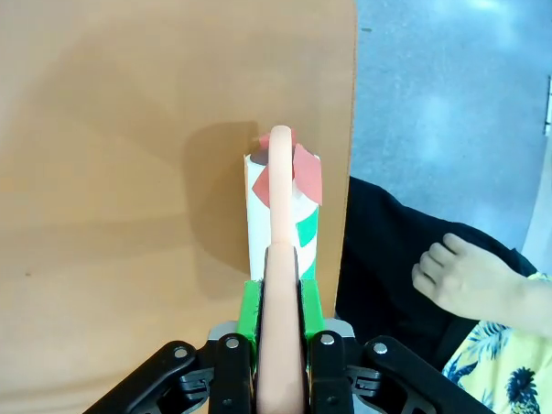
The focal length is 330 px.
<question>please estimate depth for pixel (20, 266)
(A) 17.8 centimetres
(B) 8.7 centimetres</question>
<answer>A</answer>
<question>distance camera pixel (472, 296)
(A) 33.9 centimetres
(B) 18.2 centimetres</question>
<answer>A</answer>
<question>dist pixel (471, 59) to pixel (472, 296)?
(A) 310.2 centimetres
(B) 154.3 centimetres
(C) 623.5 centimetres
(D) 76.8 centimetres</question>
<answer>B</answer>
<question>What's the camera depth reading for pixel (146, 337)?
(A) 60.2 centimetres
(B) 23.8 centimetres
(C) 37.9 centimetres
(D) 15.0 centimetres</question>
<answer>B</answer>
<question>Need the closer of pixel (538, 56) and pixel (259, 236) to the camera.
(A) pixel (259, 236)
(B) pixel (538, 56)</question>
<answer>A</answer>
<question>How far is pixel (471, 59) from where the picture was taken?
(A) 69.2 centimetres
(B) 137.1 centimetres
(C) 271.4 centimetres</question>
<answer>B</answer>
